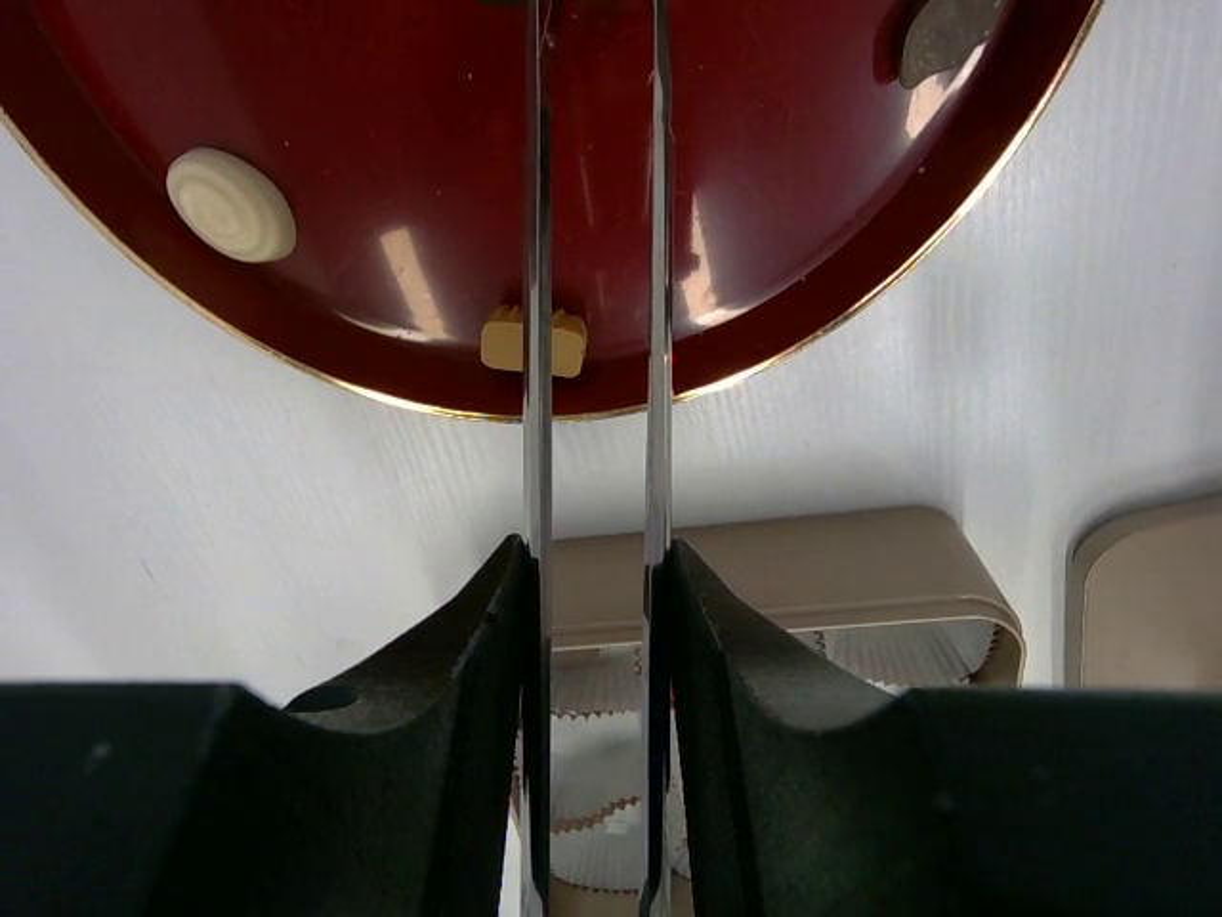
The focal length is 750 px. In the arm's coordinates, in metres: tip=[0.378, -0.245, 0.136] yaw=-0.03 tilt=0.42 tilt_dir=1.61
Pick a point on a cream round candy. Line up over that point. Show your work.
Cream round candy: at (231, 205)
Spot straight below the gripper: (608, 375)
Error right in the picture ~ -0.112 m
Error up in the picture ~ 0.052 m
Picture right, in the arm's axes = (cos(yaw), sin(yaw)) = (cos(-0.03), sin(-0.03)) = (1.000, -0.030)
Picture up, in the arm's axes = (-sin(yaw), cos(yaw)) = (0.030, 1.000)
Move = error right * picture right + error up * picture up = -0.112 * (1.000, -0.030) + 0.052 * (0.030, 1.000) = (-0.110, 0.055) m
New position = tip + move = (0.378, -0.245) + (-0.110, 0.055) = (0.268, -0.190) m
Distance to move = sqrt((-0.110)**2 + 0.055**2) = 0.123 m
Lined up before moving (within 0.02 m)? 0.123 >= 0.02, so no
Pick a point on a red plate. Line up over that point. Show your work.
Red plate: at (379, 109)
Spot straight below the gripper: (608, 375)
Error right in the picture ~ -0.068 m
Error up in the picture ~ 0.078 m
Picture right, in the arm's axes = (cos(yaw), sin(yaw)) = (cos(-0.03), sin(-0.03)) = (1.000, -0.030)
Picture up, in the arm's axes = (-sin(yaw), cos(yaw)) = (0.030, 1.000)
Move = error right * picture right + error up * picture up = -0.068 * (1.000, -0.030) + 0.078 * (0.030, 1.000) = (-0.066, 0.080) m
New position = tip + move = (0.378, -0.245) + (-0.066, 0.080) = (0.312, -0.165) m
Distance to move = sqrt((-0.066)**2 + 0.080**2) = 0.104 m
Lined up before moving (within 0.02 m)? 0.104 >= 0.02, so no
